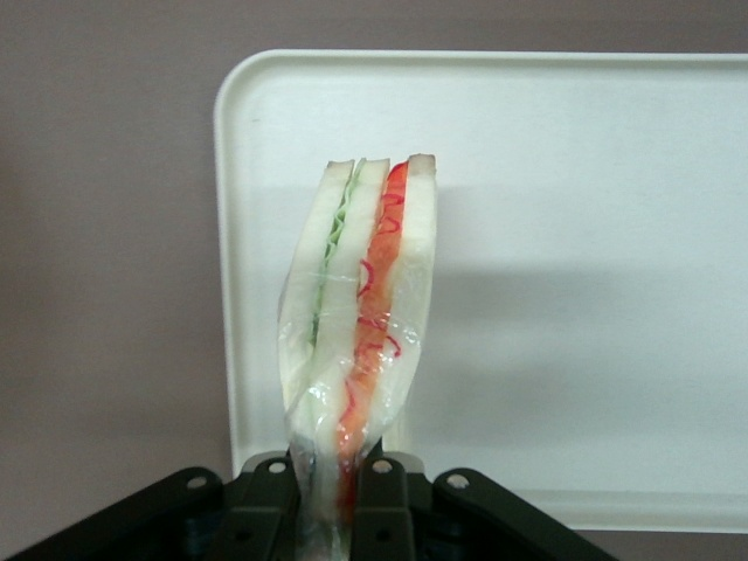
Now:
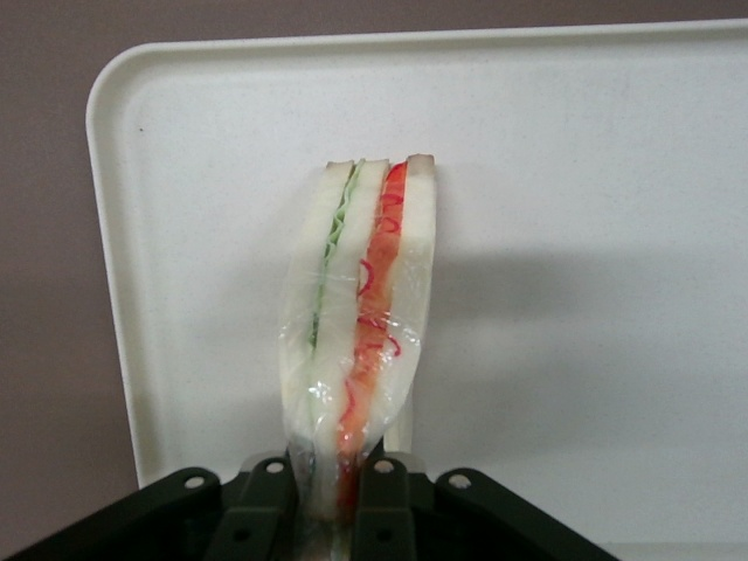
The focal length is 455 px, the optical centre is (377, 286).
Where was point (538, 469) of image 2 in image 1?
[571, 425]
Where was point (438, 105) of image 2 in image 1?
[508, 112]
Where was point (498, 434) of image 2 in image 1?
[540, 393]
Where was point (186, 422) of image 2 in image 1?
[272, 373]
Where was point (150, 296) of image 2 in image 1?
[251, 262]
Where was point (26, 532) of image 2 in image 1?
[125, 464]
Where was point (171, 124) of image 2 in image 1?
[282, 116]
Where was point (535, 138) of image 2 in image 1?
[587, 143]
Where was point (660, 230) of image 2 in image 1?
[686, 225]
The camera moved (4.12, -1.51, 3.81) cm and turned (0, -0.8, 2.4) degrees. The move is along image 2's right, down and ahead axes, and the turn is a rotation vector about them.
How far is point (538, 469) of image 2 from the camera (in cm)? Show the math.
Match in image 1: (571, 425)
Lens distortion: small
With the camera's turn undone = (571, 425) rotated by (0, 0.8, -2.4) degrees = (584, 417)
Disparity in y = 417 - 469 = -52 px
Pixels from centre = 417 - 286 = 131 px
Depth = (focal length * move down - pixels from centre * move ahead) / disparity = (455 * (-1.51) - 131 * 3.81) / (-52) = (-687.05 - 499.11) / (-52) = -1186.16 / (-52) = 22.8 cm
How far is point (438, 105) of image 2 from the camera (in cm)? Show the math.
Match in image 1: (508, 112)
Lens distortion: small
With the camera's turn undone = (508, 112) rotated by (0, 0.8, -2.4) degrees = (507, 106)
Disparity in x = 507 - 438 = 69 px
Pixels from centre = 507 - 377 = 130 px
Depth = (focal length * move right - pixels from centre * move ahead) / disparity = (455 * 4.12 - 130 * 3.81) / 69 = (1874.6 - 495.3) / 69 = 1379.3 / 69 = 20.0 cm
